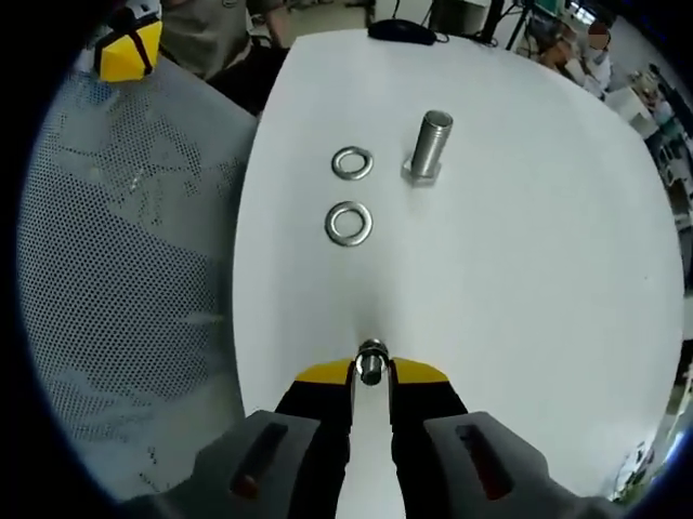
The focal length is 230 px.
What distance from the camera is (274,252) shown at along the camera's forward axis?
173mm

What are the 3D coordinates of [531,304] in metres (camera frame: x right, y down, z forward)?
(0.147, 0.040, 0.158)

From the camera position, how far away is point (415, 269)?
167 millimetres

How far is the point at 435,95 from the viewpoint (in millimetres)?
208

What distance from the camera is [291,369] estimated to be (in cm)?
15.4

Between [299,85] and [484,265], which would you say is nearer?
[484,265]

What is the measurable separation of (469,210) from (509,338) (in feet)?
0.38

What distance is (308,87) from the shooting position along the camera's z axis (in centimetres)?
21.6

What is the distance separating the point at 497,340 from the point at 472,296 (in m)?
0.04

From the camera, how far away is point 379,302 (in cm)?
16.3

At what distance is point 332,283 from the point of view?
0.547 feet

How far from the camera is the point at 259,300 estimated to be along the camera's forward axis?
16.5 cm

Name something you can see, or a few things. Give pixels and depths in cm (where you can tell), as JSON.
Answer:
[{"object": "grey mesh chair", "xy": [119, 281]}, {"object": "stud", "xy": [431, 146], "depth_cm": 13.8}, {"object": "washers", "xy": [348, 224], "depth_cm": 17.6}]

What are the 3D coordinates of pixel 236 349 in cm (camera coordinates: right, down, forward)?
(-10.3, 7.5, 15.7)

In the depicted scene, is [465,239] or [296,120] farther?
[296,120]

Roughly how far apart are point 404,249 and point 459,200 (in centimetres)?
6.7

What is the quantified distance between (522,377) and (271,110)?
14.80 inches

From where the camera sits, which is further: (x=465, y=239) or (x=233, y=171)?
(x=233, y=171)
